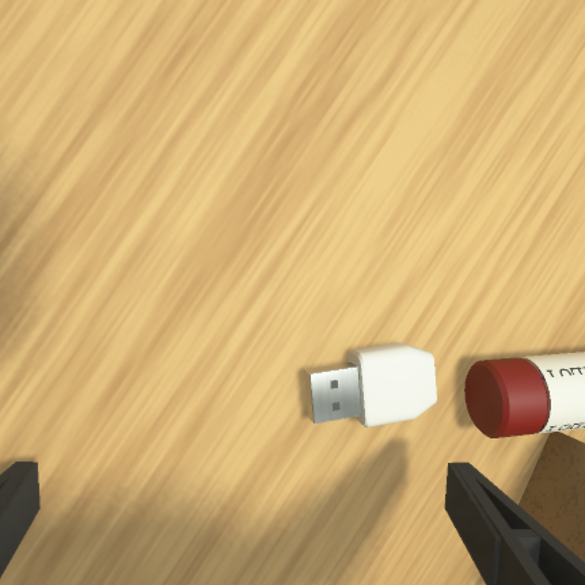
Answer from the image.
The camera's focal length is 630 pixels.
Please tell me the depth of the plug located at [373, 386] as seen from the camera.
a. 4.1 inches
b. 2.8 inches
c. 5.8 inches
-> c. 5.8 inches
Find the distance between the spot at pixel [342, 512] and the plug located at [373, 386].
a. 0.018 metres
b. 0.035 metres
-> b. 0.035 metres
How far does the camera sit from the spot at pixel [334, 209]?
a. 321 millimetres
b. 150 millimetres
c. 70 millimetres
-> b. 150 millimetres
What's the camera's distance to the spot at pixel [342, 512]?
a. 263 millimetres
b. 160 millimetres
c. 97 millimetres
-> b. 160 millimetres
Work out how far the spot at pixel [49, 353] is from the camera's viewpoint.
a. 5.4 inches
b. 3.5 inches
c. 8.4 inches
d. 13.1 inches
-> a. 5.4 inches
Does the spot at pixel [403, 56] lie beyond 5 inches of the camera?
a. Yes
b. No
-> a. Yes
